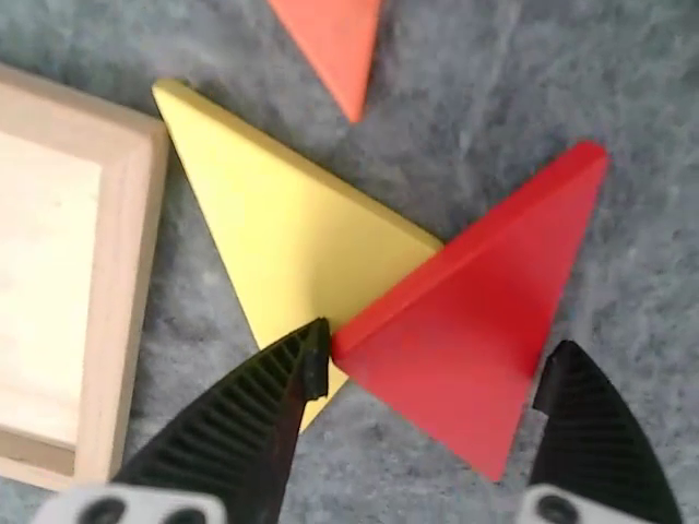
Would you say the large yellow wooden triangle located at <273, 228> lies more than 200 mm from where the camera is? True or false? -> False
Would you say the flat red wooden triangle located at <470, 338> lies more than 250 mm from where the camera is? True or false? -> False
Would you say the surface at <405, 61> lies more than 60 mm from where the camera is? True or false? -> True
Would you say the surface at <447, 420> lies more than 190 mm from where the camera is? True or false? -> False
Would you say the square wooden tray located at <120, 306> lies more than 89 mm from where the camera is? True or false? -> True
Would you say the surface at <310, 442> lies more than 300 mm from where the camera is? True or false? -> False
